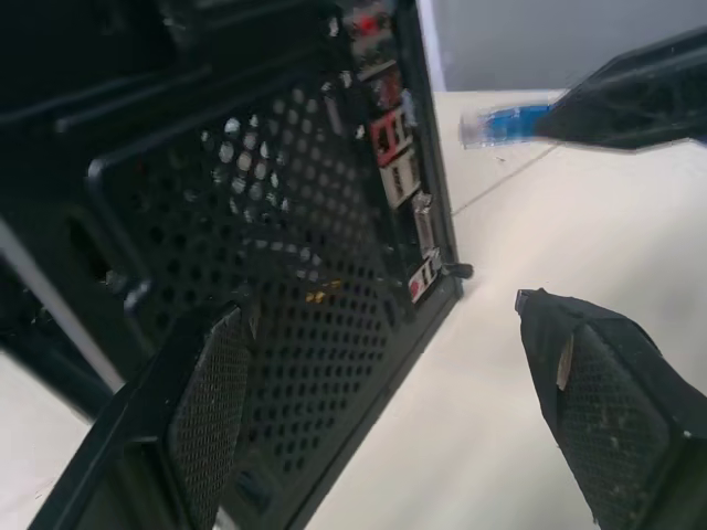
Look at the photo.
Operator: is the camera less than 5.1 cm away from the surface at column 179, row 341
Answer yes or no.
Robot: no
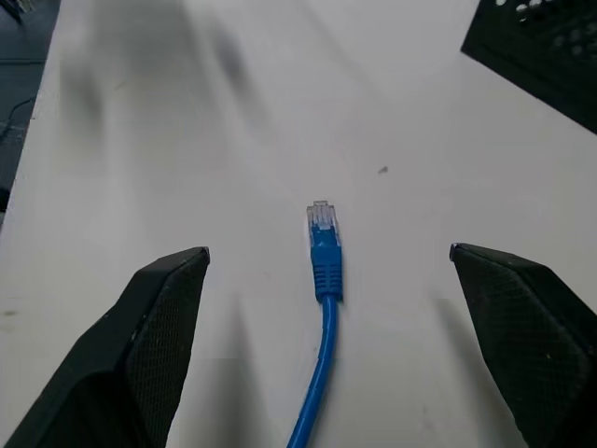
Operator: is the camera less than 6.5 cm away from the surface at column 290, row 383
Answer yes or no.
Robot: no
